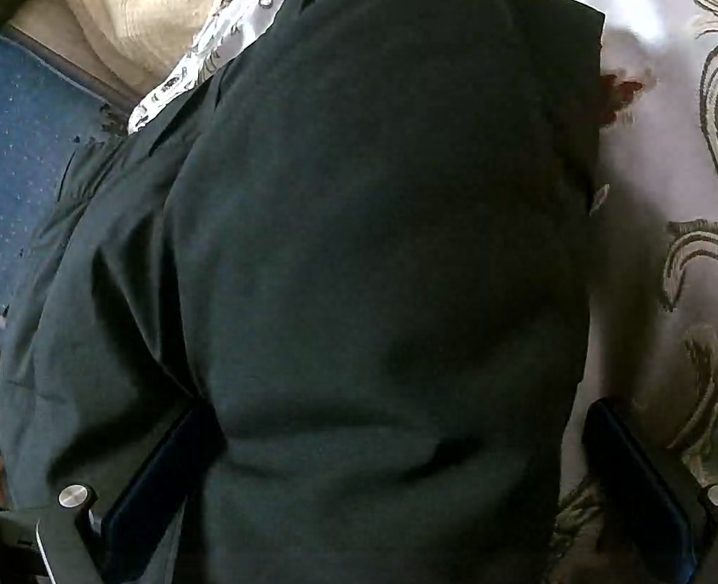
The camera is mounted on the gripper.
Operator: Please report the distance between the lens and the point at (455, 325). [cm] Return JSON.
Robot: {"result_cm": 7.2}
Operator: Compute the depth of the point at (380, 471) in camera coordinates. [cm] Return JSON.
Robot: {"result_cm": 7.4}
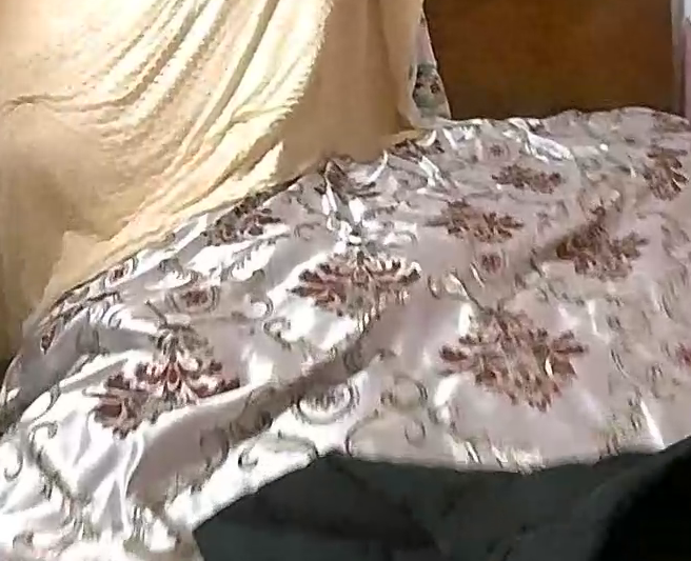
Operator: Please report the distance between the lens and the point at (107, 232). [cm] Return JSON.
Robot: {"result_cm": 109.6}
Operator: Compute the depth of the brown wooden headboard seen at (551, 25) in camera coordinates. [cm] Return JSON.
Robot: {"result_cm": 161.4}
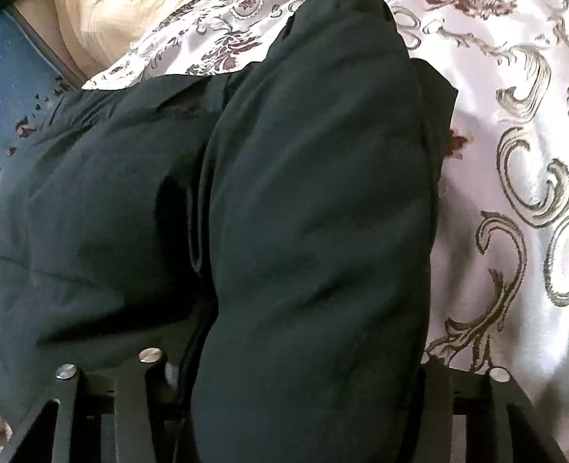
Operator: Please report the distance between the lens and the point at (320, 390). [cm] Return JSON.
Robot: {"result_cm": 6.0}
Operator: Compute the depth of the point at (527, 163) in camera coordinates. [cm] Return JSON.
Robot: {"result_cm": 14.1}
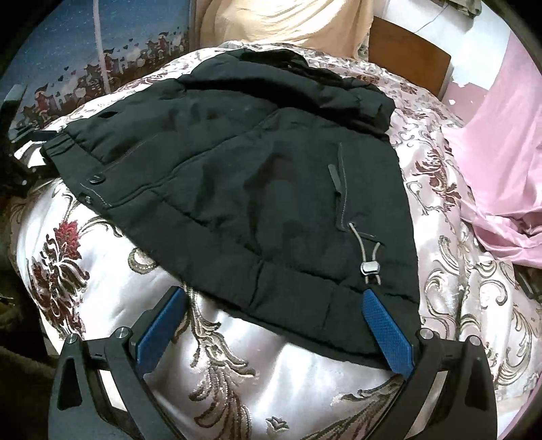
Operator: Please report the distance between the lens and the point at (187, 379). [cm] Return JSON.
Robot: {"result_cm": 7.4}
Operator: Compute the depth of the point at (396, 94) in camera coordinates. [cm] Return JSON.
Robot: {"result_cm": 70.8}
